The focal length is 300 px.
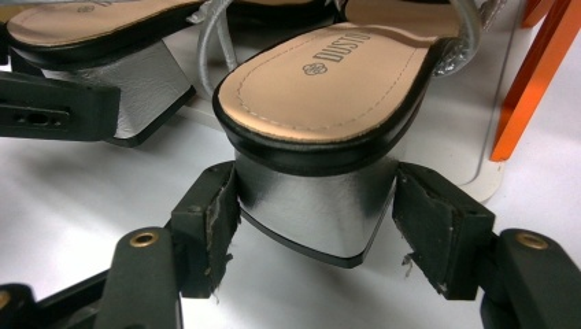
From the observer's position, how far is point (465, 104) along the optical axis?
0.158 meters

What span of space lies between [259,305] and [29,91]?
0.386 feet

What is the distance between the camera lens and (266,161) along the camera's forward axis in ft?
0.207

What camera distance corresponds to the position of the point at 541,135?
152mm

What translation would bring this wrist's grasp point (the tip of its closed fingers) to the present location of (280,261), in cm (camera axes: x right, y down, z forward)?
(-1.3, 3.7, 2.0)

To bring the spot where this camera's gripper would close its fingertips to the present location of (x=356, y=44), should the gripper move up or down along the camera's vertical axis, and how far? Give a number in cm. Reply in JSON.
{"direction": "up", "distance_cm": 4.0}

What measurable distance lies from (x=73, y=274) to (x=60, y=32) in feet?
0.355

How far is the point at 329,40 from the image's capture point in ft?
0.284

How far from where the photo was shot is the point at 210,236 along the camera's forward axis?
0.217 ft

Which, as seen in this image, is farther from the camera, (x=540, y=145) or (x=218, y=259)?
(x=540, y=145)

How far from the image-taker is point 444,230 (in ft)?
0.217

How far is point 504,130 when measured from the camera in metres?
0.128

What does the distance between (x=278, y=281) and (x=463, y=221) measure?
8.7 cm

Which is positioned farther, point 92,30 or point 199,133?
point 199,133

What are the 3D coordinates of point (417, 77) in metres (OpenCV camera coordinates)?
(0.031, -0.021, 0.072)

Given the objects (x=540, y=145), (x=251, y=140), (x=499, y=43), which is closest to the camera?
(x=251, y=140)

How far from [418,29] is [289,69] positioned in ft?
0.148

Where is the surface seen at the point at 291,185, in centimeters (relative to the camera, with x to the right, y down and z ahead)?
(0.0, 0.5, 6.7)

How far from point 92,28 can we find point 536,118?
21.7cm

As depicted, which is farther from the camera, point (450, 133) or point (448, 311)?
point (450, 133)

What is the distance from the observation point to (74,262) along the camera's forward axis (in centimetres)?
14.3

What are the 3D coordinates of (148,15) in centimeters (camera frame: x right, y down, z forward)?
(-6.1, -6.4, 12.7)

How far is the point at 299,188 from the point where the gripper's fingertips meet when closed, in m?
0.046

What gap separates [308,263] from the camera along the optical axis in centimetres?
13.0

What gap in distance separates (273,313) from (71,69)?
12.8cm

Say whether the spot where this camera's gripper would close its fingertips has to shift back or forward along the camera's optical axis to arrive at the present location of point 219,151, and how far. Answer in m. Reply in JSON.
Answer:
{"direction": "forward", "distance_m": 0.058}

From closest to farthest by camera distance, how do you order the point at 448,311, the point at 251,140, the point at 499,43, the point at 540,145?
the point at 251,140 → the point at 448,311 → the point at 540,145 → the point at 499,43
